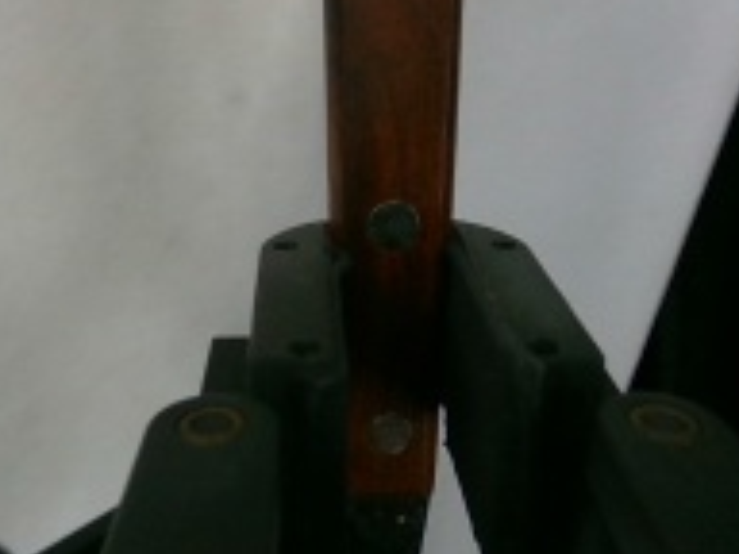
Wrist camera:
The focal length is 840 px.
How far into the scene is pixel 271,382, counting from the camera? I need it in inches. Round it. 3 inches
Does the camera see pixel 536,413 from a shorter distance than pixel 706,51? (yes/no) yes
For this image, determine the depth of pixel 205,425. I need it in inches. Round it. 3 inches
depth of pixel 225,282
I need it in inches. Round it. 5 inches
Is the distance from the camera to pixel 109,51 smaller than the distance from the camera to pixel 259,455? (yes/no) no
